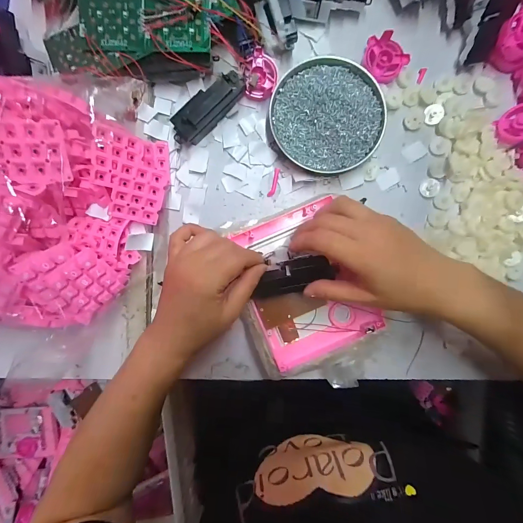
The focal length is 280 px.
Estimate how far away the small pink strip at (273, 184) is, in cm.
35.7
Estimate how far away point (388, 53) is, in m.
0.34
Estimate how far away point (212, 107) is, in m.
0.32
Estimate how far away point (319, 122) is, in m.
0.33
